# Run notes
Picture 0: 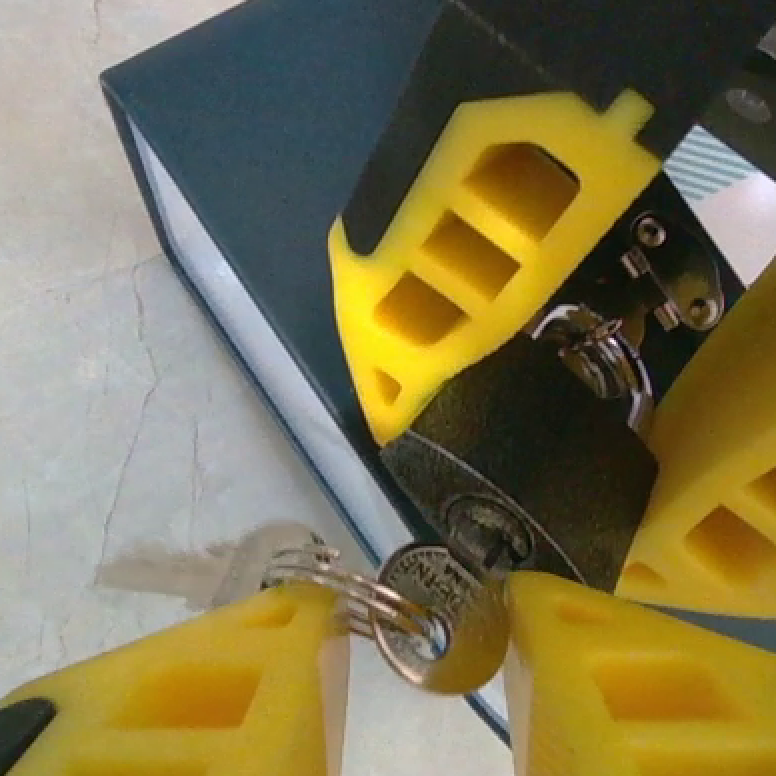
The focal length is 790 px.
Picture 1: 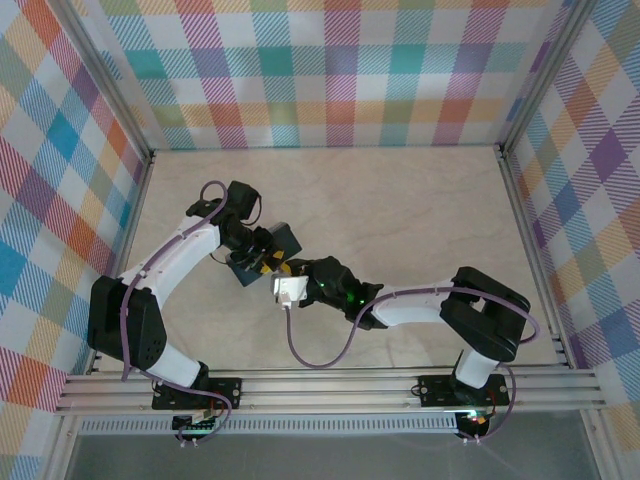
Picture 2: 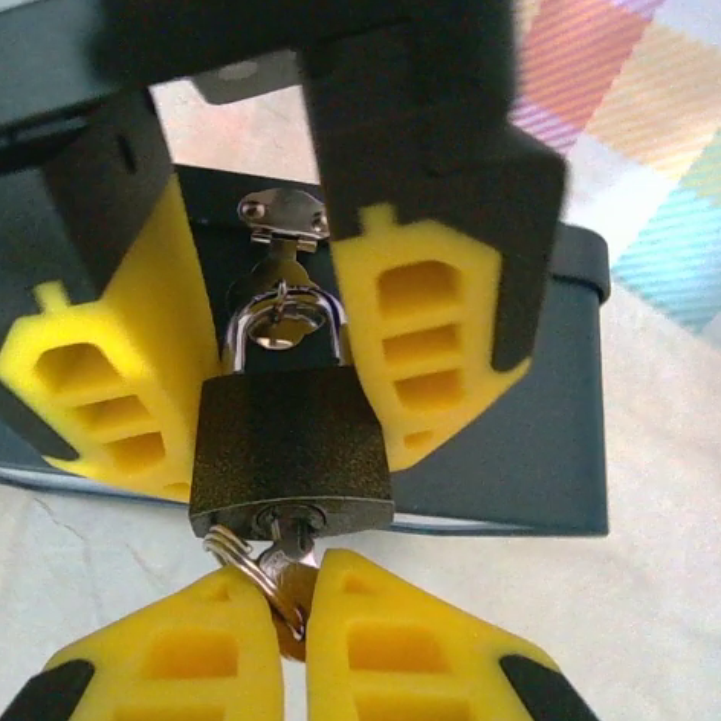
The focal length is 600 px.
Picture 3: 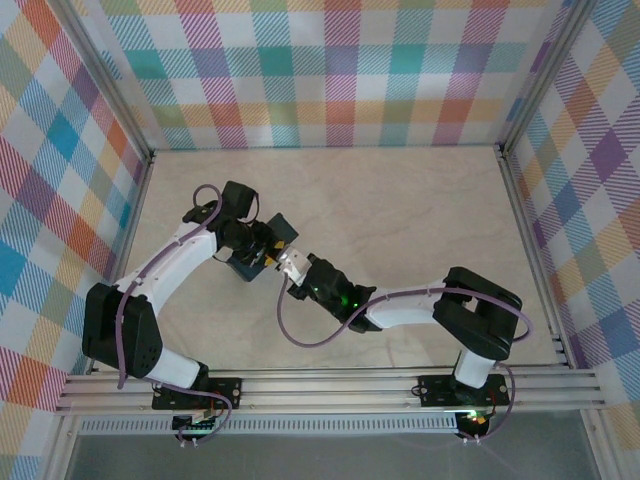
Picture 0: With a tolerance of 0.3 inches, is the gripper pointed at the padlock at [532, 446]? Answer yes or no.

No.

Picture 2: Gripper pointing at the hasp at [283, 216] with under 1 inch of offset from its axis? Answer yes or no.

No.

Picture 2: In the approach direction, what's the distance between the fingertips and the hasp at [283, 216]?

Around 3.0 inches.

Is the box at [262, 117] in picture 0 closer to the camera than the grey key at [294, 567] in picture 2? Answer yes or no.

No.

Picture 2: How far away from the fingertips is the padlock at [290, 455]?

Around 0.8 inches.

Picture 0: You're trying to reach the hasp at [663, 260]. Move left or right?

Right.

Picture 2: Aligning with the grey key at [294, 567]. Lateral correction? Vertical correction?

Right: 0.0 inches, then up: 0.3 inches.

